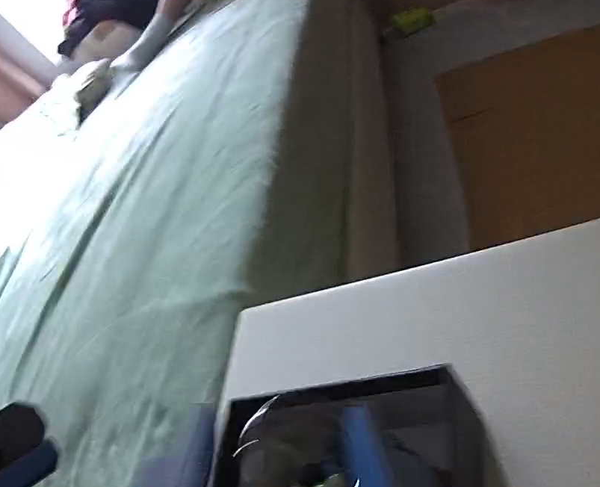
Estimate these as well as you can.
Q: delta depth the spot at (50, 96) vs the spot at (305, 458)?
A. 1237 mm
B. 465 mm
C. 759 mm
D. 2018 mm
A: A
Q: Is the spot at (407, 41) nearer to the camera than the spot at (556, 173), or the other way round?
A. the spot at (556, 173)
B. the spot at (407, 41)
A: A
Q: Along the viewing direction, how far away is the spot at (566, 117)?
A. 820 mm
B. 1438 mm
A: A
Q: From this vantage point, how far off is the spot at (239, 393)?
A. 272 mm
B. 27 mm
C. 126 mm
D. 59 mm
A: A
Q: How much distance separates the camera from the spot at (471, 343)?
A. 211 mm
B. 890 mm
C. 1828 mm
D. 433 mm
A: A
